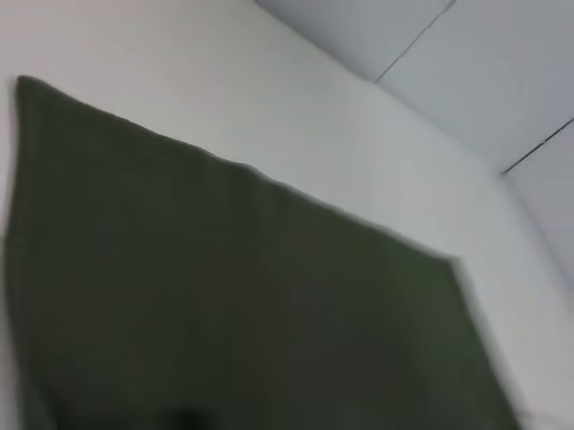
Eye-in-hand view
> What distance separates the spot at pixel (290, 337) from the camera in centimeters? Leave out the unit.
38.3
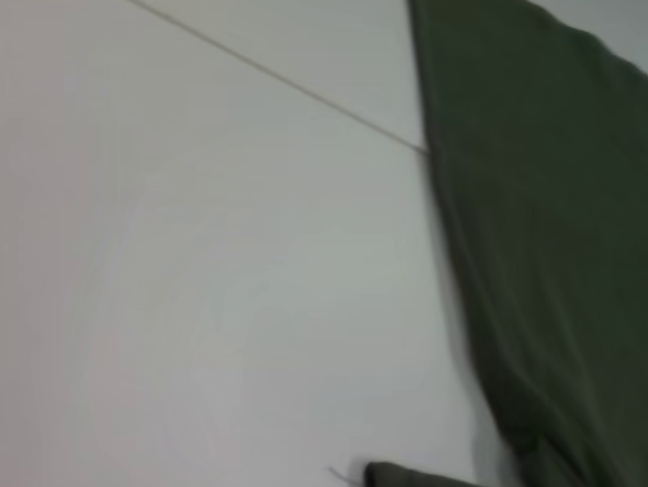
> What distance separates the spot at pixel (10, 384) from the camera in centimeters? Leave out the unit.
20.0
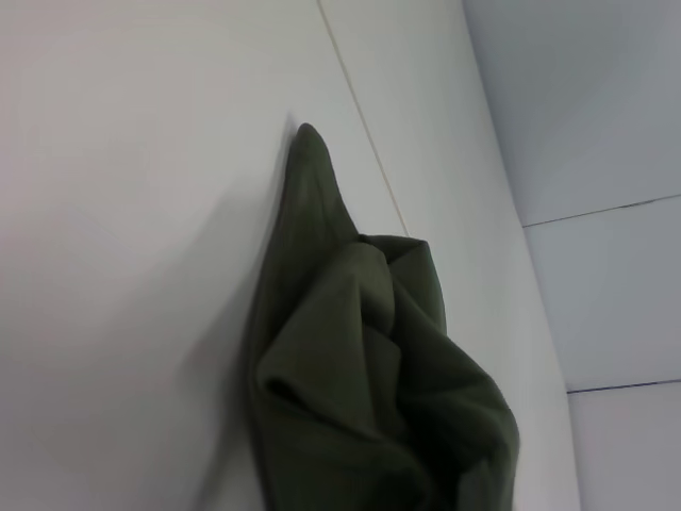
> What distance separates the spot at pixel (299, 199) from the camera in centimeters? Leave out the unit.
24.5
